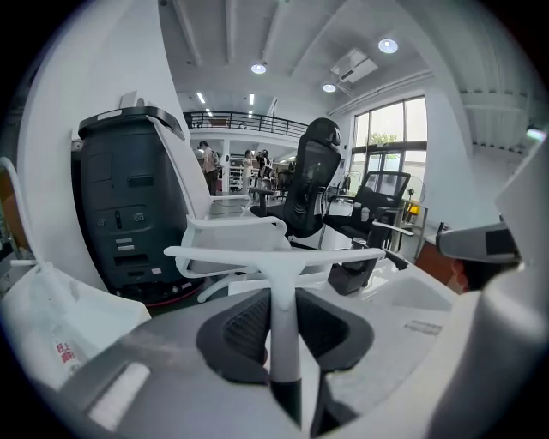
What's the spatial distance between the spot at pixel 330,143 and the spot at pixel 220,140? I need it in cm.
Approx. 530.1 cm.

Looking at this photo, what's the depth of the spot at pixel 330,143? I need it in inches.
Approx. 28.1 in.

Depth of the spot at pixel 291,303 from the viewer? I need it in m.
Approx. 0.096 m.

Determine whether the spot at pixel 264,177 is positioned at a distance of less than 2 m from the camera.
No.

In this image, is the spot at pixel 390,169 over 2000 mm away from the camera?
Yes.

